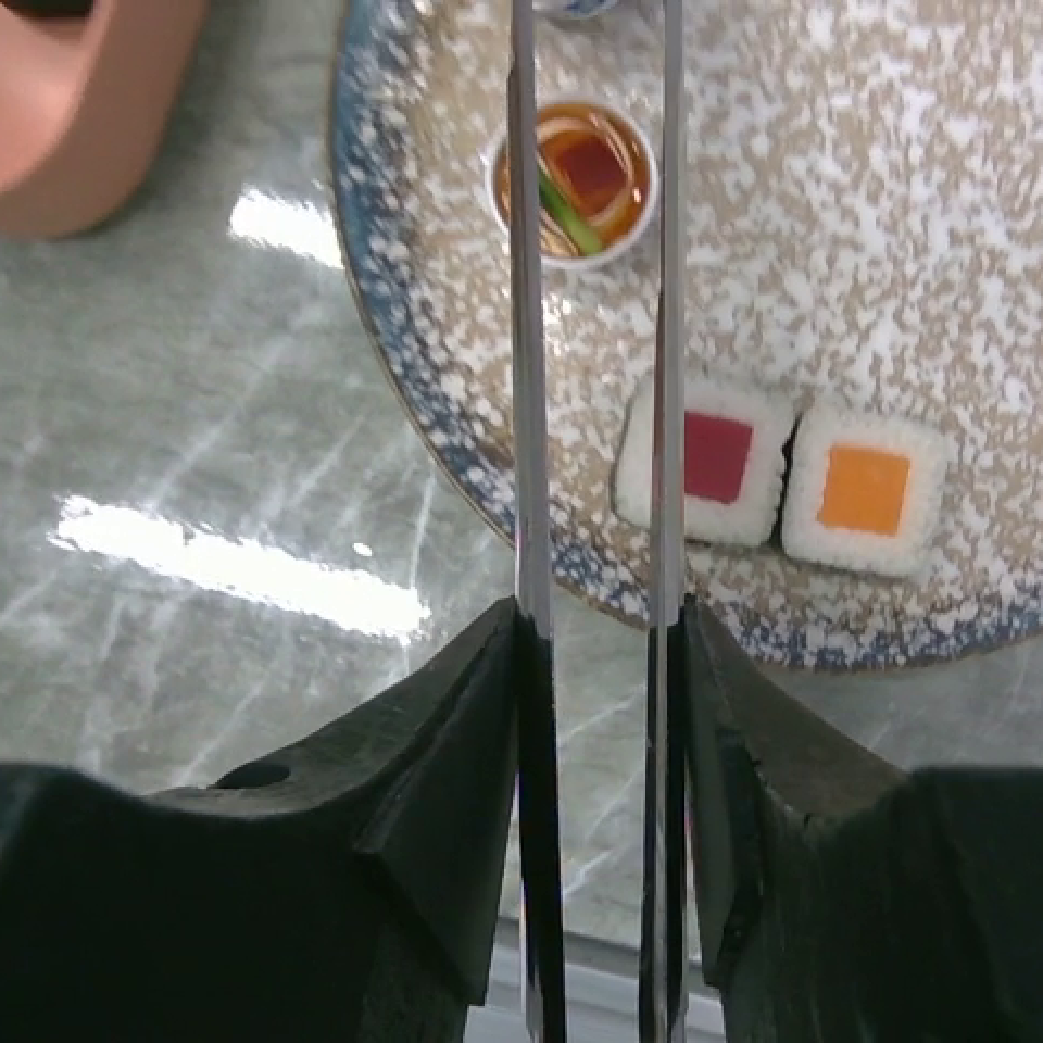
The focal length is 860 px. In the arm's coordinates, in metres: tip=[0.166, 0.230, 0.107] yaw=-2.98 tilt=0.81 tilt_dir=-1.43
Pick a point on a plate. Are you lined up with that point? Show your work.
Plate: at (998, 222)
Going straight down, the gripper lands at: (608, 567)
Offset right in the picture ≈ 0.110 m
Offset up in the picture ≈ 0.096 m
Picture right, in the arm's axes = (cos(yaw), sin(yaw)) = (cos(-2.98), sin(-2.98)) = (-0.987, -0.161)
Picture up, in the arm's axes = (-sin(yaw), cos(yaw)) = (0.161, -0.987)
Move = offset right * picture right + offset up * picture up = 0.110 * (-0.987, -0.161) + 0.096 * (0.161, -0.987) = (-0.093, -0.112) m
New position = tip + move = (0.166, 0.230) + (-0.093, -0.112) = (0.073, 0.118) m
Length of the move = sqrt((-0.093)^2 + (-0.112)^2) = 0.146 m
Lined up (within 0.02 m)? 0.146 >= 0.02, so no
